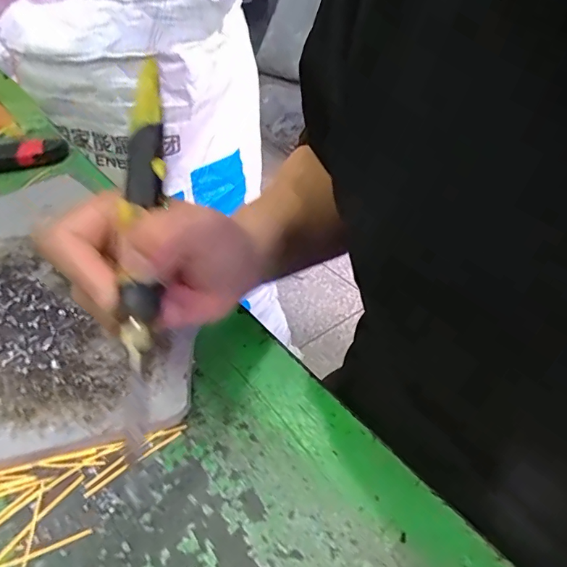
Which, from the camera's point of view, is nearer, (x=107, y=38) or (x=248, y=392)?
(x=248, y=392)

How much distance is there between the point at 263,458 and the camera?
239mm

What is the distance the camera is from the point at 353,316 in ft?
4.222

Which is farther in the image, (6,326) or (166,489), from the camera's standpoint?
(6,326)

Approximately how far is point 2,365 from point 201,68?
44.9cm

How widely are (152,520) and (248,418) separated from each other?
6.7 cm

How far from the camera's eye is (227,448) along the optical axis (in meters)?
0.242

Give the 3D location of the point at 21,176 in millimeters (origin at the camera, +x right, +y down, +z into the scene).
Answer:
(-250, -102, 446)

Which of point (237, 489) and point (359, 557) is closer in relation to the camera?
point (359, 557)

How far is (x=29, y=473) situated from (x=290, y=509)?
12.8 cm

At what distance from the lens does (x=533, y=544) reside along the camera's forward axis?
219 mm

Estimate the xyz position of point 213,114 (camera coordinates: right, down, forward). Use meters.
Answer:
(-0.094, -0.228, 0.633)

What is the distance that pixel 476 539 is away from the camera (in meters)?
0.210

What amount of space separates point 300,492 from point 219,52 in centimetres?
57.2

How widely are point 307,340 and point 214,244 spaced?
1012mm

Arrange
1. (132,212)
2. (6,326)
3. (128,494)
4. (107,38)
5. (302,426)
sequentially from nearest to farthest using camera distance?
(132,212) → (128,494) → (302,426) → (6,326) → (107,38)

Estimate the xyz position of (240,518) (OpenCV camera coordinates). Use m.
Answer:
(-0.020, 0.109, 0.217)

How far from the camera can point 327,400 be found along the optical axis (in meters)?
0.264

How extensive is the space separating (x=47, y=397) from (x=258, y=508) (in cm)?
12.6

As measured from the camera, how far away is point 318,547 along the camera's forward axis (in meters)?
0.207

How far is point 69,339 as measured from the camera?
28.0 centimetres

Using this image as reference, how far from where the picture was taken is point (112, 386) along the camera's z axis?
25.6cm

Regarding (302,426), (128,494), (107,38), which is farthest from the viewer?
(107,38)
